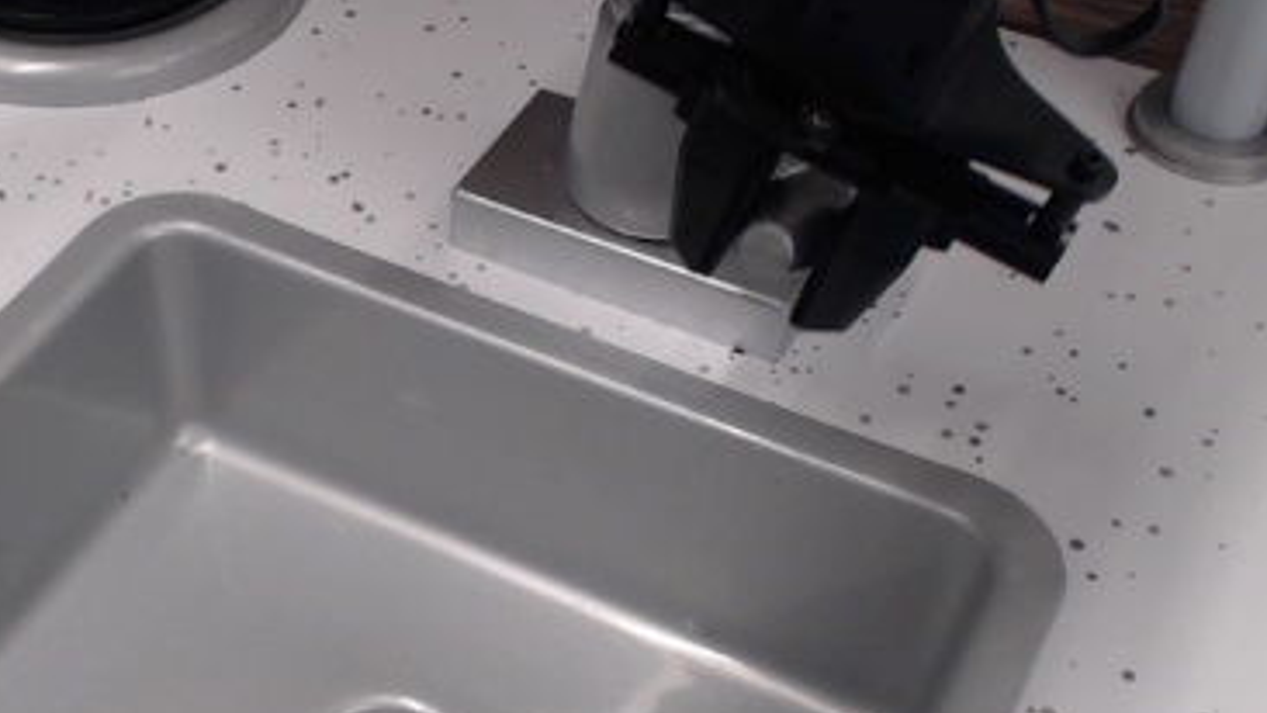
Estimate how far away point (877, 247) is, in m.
0.430
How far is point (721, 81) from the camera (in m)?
0.428
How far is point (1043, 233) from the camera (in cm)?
42.1
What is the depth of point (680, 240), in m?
0.460
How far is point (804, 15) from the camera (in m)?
0.421
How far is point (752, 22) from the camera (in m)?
0.418
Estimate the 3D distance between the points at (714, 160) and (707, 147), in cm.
0.4
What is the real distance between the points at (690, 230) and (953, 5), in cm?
8.7
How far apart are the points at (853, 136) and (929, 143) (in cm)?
1.6
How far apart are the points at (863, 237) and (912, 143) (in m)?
0.022
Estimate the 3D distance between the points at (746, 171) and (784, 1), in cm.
3.7
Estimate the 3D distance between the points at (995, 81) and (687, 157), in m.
0.063
